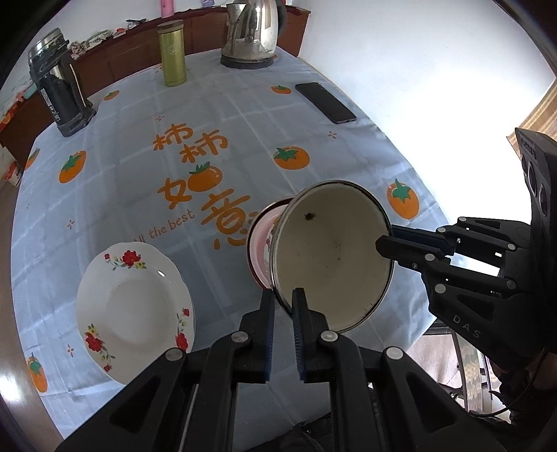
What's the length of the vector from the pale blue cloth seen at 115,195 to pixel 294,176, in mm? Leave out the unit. 304
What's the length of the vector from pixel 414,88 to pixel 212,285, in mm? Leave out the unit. 1693
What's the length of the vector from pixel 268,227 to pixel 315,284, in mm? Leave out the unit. 87
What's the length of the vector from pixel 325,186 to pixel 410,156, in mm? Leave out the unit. 1683
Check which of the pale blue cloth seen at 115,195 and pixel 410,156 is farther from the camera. pixel 410,156
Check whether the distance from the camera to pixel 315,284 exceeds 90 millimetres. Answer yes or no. yes
